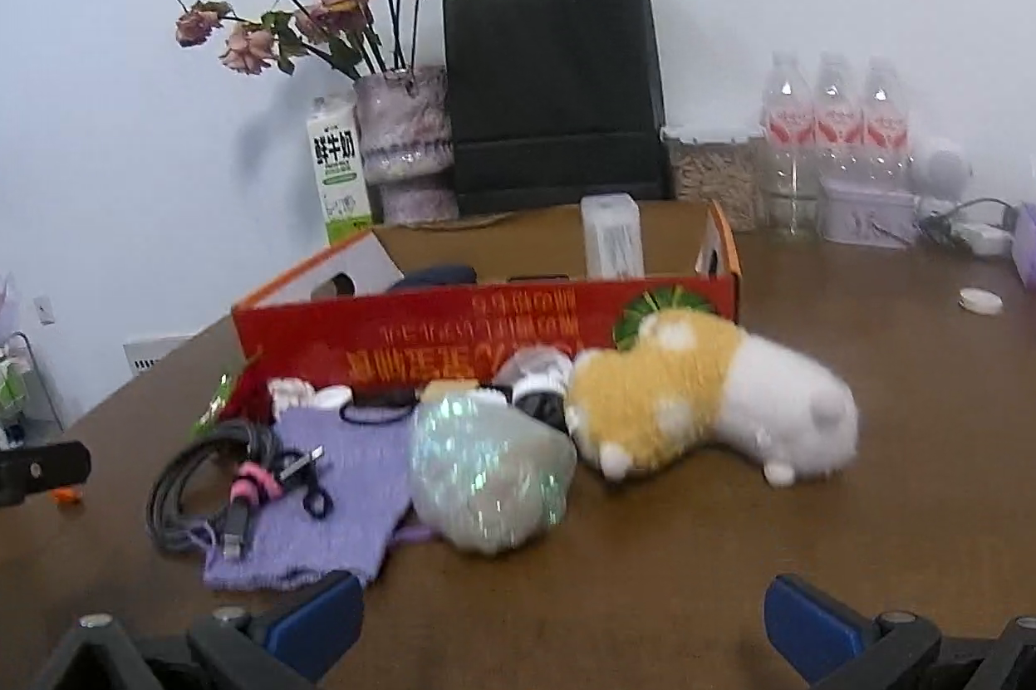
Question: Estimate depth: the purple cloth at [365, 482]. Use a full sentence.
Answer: Measured from the camera, the purple cloth at [365, 482] is 0.303 m away.

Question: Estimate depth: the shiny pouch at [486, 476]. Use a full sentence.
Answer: Measured from the camera, the shiny pouch at [486, 476] is 0.227 m away.

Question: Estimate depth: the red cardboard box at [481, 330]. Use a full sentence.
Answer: Measured from the camera, the red cardboard box at [481, 330] is 0.359 m away.

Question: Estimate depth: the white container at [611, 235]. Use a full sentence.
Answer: Measured from the camera, the white container at [611, 235] is 0.452 m away.

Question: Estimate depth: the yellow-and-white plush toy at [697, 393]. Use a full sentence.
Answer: Measured from the camera, the yellow-and-white plush toy at [697, 393] is 0.281 m away.

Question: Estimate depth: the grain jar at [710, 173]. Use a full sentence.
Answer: Measured from the camera, the grain jar at [710, 173] is 0.663 m away.

